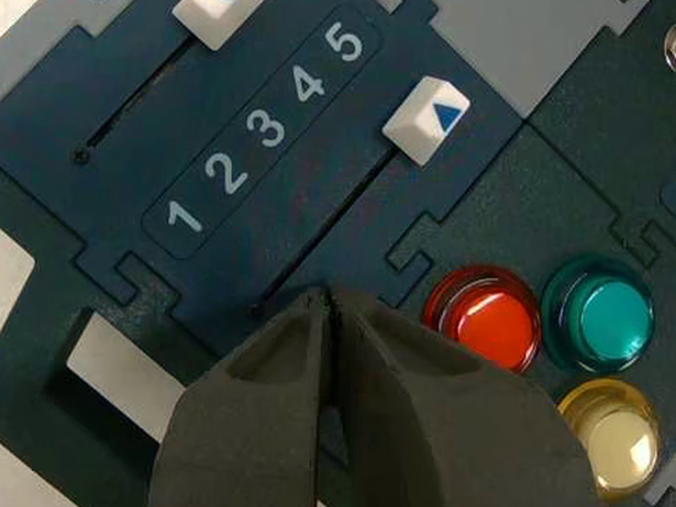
<question>Looking at the picture, what's the actual width of the green knob near (600, 311)?</question>
<answer>2.8 centimetres</answer>
<question>Find the real distance, not the image one, between the green knob near (600, 311) and the red button near (480, 304).</question>
<answer>3.3 centimetres</answer>
